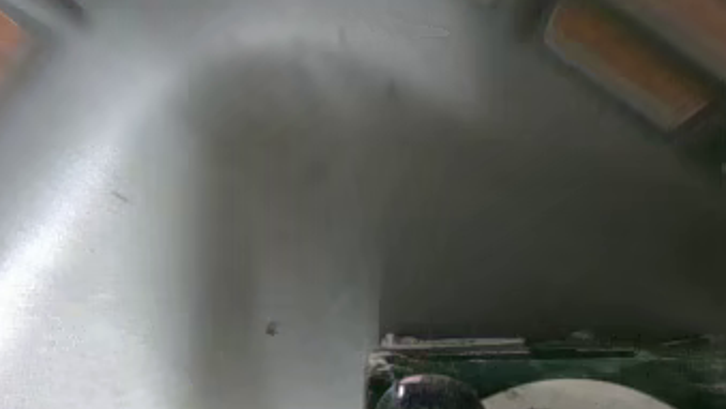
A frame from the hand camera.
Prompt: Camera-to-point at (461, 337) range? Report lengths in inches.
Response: It's 4.7in away.

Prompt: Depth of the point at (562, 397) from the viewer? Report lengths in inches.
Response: Somewhere near 3.9in.

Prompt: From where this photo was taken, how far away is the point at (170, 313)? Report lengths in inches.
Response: That's 5.0in.

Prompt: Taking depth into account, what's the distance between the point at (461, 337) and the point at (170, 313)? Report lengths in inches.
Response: It's about 2.0in.

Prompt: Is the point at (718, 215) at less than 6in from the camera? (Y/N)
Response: Y

